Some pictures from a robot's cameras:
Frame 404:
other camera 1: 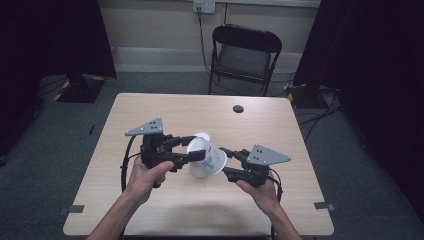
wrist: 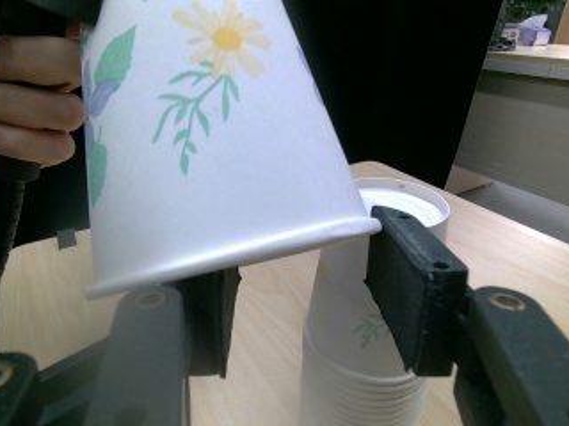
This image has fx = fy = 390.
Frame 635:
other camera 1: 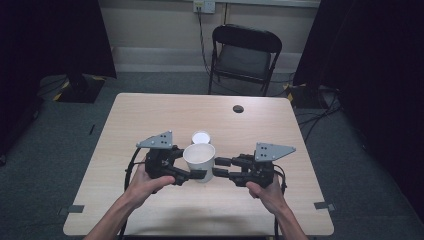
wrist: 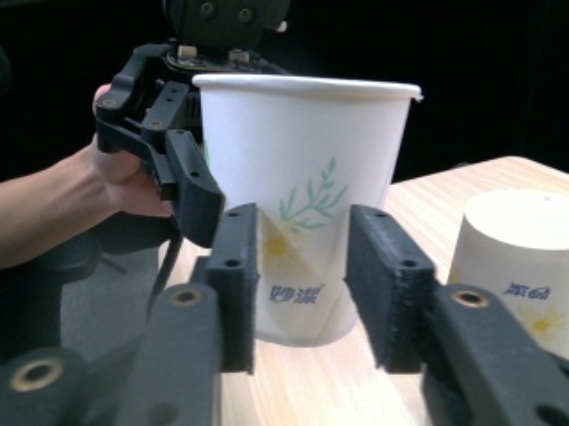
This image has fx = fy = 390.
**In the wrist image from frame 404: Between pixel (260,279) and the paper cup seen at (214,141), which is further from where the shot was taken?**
pixel (260,279)

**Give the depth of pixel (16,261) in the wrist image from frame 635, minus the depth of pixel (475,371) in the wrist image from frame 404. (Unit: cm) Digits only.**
29.2

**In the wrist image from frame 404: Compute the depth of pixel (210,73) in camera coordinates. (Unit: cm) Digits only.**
9.7

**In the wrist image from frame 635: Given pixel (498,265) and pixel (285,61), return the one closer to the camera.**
pixel (498,265)

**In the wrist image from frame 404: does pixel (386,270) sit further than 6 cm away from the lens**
Yes.

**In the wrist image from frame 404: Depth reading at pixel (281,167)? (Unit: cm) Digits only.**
9.5

